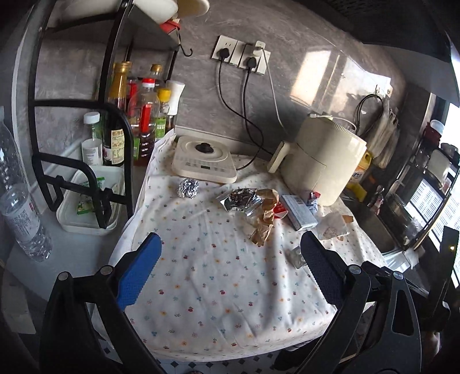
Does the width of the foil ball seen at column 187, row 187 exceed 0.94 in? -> yes
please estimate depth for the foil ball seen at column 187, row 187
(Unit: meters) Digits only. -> 0.355
